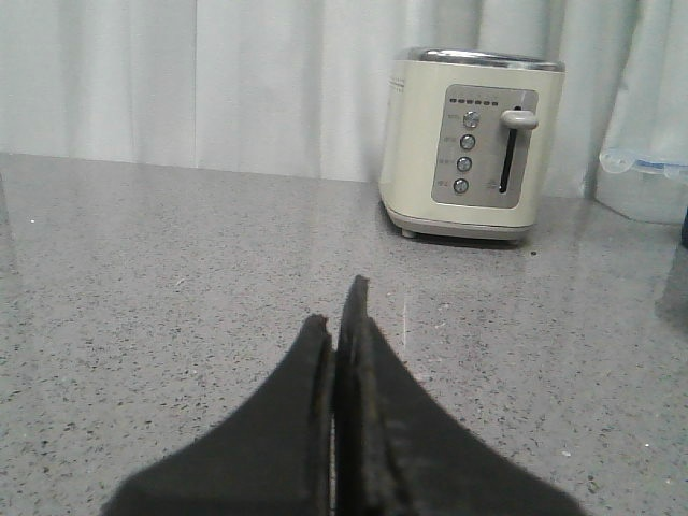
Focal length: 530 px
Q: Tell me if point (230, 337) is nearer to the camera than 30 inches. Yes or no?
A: Yes.
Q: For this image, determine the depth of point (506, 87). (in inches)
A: ~18.3 inches.
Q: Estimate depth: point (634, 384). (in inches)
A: ~12.1 inches.
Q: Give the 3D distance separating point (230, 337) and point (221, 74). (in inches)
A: ~19.5 inches.
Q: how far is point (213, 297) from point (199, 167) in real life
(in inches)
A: ~17.0 inches.
